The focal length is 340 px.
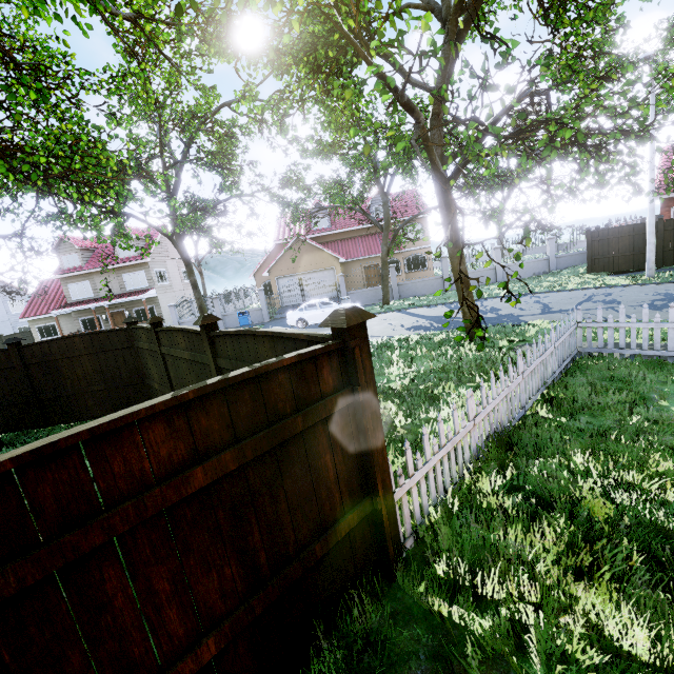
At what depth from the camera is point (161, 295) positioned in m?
29.9

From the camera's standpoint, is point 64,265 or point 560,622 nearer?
point 560,622

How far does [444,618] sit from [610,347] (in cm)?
717

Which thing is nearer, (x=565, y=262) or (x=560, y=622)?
(x=560, y=622)

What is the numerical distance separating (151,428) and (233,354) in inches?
106

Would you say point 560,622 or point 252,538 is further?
point 560,622

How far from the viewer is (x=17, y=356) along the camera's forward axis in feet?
29.4

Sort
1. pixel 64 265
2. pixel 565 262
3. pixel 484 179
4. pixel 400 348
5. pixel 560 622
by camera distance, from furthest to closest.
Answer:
pixel 64 265
pixel 565 262
pixel 484 179
pixel 400 348
pixel 560 622

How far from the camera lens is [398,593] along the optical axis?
9.88 ft

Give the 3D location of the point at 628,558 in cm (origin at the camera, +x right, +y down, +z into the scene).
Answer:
(229, 175, 265)

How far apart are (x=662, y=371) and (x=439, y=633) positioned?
22.3ft

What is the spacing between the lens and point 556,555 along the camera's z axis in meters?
2.80

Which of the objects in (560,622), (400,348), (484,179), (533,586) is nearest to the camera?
(560,622)

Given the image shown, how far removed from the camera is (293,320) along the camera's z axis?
19.5 m

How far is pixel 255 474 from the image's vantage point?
2199 millimetres

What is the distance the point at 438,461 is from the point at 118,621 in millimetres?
3041

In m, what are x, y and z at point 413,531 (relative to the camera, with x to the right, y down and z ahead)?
(0.78, 1.98, 3.43)

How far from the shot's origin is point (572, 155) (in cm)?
696

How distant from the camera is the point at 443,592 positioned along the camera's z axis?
295 centimetres

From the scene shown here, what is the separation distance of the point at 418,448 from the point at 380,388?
2743 millimetres

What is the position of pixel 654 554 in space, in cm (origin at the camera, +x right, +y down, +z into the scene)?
(276, 189, 293)

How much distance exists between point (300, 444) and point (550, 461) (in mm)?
3309

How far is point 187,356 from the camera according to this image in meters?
5.75
